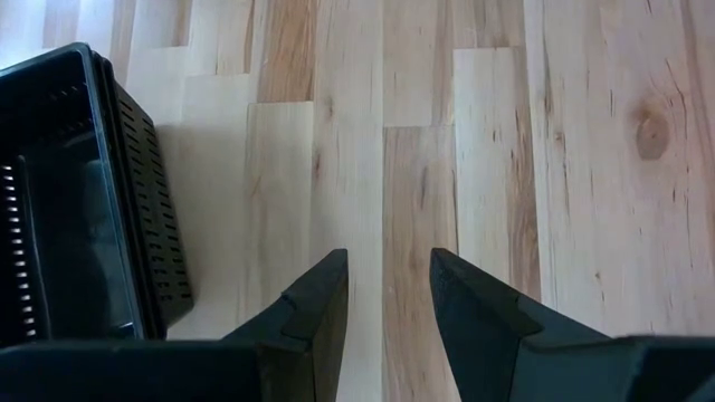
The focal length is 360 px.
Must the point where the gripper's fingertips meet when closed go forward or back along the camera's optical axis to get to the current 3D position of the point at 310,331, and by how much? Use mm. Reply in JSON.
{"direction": "back", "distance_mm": 49}

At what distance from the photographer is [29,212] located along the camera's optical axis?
0.226m

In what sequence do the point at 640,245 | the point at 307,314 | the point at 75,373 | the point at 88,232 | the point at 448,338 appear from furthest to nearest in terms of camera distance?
1. the point at 88,232
2. the point at 640,245
3. the point at 448,338
4. the point at 307,314
5. the point at 75,373

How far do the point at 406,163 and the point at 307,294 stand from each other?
0.151 m

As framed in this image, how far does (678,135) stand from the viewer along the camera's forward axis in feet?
0.651

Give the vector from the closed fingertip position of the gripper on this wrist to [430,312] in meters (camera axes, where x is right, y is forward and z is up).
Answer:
(0.029, 0.091, -0.041)

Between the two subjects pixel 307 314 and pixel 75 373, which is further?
pixel 307 314

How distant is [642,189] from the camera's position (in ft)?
0.645

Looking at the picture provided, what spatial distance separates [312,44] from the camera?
0.760 ft

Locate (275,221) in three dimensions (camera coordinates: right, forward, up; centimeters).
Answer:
(-5.1, 21.8, -1.0)

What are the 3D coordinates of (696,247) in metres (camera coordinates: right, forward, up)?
(0.178, 0.190, -0.023)

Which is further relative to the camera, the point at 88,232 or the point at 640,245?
the point at 88,232

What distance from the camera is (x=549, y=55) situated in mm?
213

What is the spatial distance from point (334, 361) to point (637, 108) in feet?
0.731

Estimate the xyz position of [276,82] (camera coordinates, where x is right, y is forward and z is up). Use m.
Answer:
(-0.054, 0.231, 0.078)

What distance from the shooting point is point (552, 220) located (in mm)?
200

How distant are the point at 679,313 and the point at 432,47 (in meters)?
0.199

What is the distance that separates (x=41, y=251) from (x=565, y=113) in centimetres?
32.9

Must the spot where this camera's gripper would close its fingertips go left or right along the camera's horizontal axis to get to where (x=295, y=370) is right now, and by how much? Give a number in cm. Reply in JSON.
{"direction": "left", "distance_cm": 1.9}

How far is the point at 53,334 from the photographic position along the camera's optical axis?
21.6 centimetres

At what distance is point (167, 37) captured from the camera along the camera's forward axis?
245 millimetres

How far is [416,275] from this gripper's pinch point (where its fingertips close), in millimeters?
100

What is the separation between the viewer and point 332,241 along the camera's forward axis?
21.3cm

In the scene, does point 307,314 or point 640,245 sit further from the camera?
point 640,245

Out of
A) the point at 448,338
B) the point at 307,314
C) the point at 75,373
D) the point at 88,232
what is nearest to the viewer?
the point at 75,373

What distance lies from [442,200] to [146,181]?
0.165 metres

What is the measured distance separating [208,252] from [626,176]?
0.805 feet
